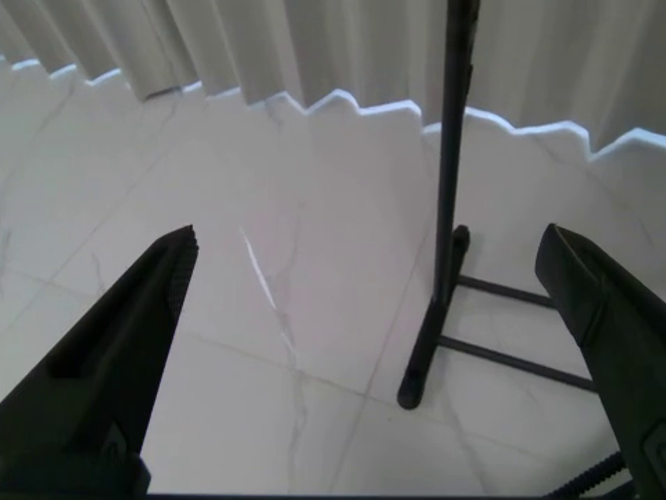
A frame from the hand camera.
(1) Along the viewing direction, how far away is pixel (9, 107) (m)? Format: JSON
Solution: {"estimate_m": 1.54}
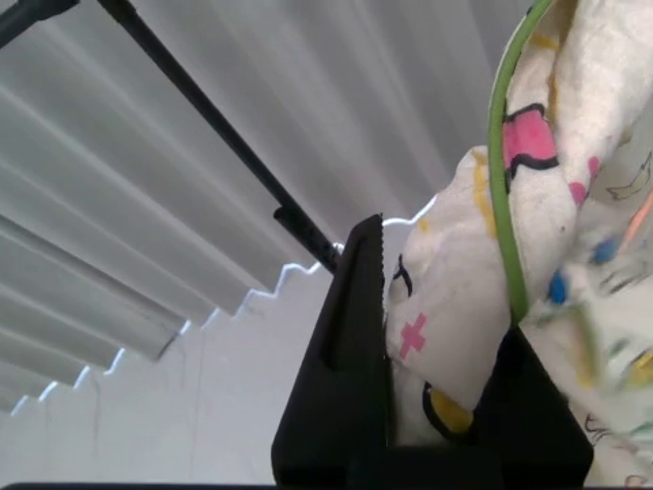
(2) Along the viewing direction, how far away is pixel (139, 297) (m)? Format: JSON
Solution: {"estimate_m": 1.65}
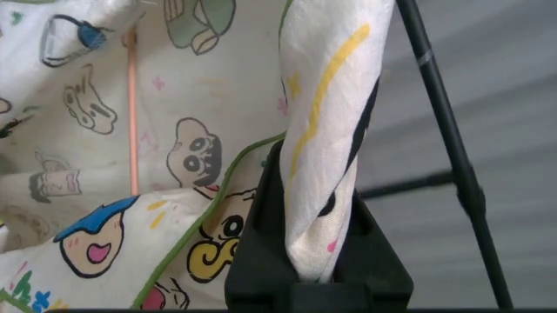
(3) Along the viewing direction, how far away is pixel (504, 64) (m)? Format: JSON
Solution: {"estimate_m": 0.81}
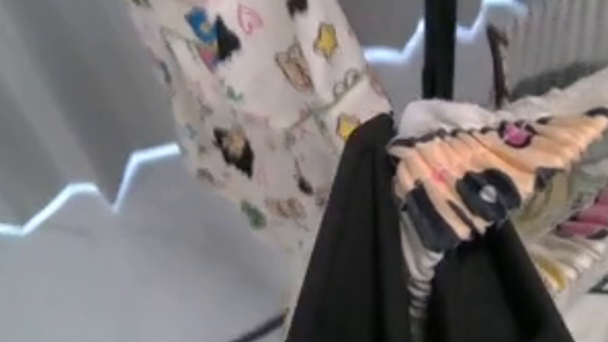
(4) Along the viewing direction, how far away is pixel (402, 84) (m)? Format: JSON
Solution: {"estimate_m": 1.62}
